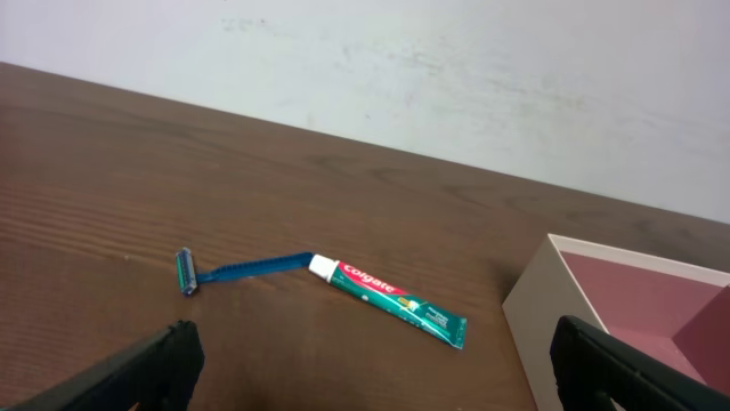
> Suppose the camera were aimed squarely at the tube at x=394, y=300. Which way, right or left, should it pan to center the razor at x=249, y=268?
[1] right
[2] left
2
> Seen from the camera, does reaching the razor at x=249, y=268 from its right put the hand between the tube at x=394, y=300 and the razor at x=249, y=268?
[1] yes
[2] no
1
